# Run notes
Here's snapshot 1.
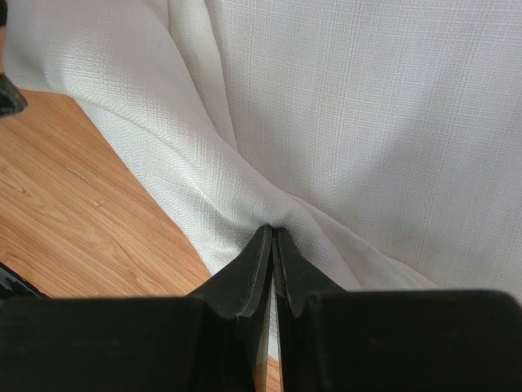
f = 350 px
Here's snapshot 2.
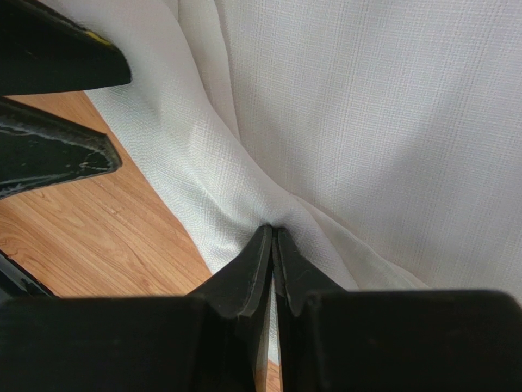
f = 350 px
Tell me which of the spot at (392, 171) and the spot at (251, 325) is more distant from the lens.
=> spot at (392, 171)
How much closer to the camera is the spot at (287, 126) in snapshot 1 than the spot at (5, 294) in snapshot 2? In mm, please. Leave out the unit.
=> 156
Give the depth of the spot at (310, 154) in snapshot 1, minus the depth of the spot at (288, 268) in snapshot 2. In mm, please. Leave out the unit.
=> 42
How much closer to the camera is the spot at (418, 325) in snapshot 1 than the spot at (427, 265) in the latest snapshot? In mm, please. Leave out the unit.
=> 105
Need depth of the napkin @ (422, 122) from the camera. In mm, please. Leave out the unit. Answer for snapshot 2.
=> 119
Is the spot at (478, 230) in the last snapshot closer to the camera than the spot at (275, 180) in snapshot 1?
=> yes
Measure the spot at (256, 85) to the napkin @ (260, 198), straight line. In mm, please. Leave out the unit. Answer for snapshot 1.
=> 44
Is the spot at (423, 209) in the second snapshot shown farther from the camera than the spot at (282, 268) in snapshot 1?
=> yes
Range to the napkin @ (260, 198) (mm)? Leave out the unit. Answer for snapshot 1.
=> 135
